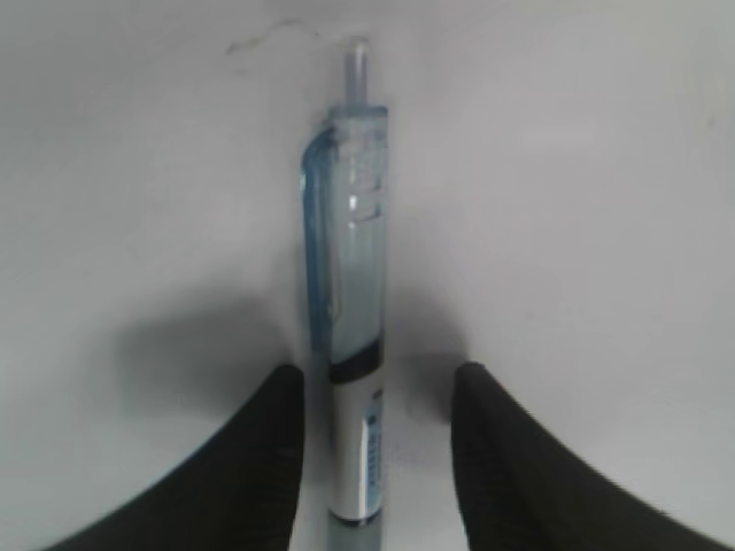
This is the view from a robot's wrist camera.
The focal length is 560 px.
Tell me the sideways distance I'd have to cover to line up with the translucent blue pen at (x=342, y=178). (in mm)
7 millimetres to the left
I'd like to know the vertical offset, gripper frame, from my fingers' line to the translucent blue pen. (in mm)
51 millimetres up
